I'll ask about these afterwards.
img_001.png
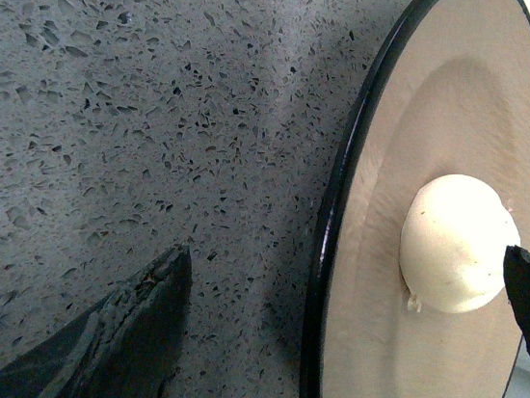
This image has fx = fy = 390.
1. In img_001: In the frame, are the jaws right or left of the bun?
left
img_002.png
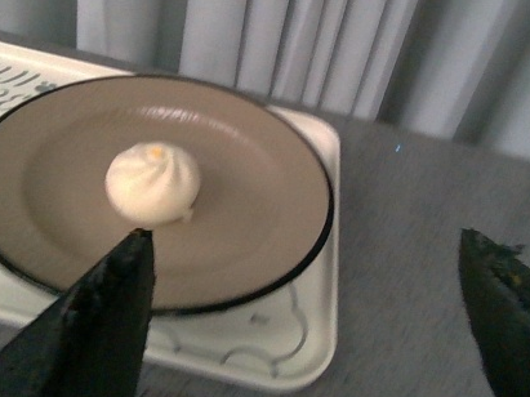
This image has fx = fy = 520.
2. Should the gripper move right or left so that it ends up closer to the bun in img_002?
left
